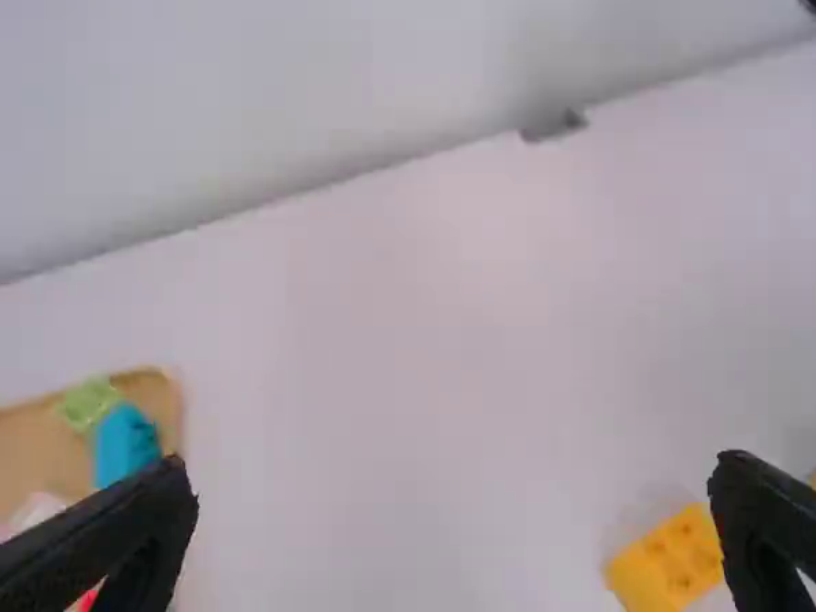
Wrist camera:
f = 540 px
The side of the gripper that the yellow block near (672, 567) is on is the right.
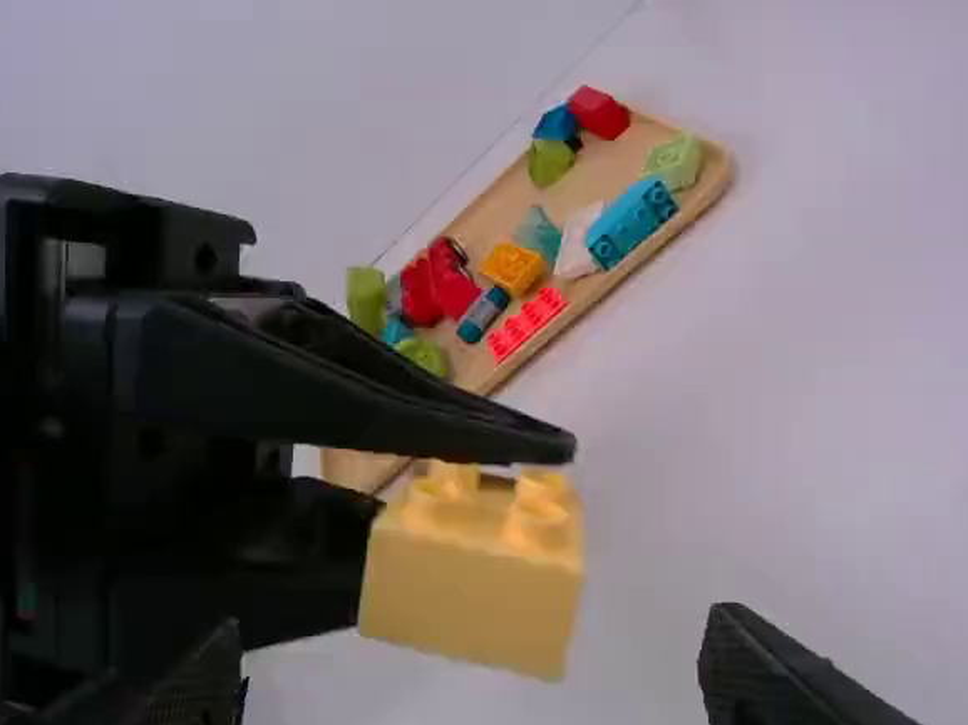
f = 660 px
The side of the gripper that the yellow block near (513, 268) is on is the right.
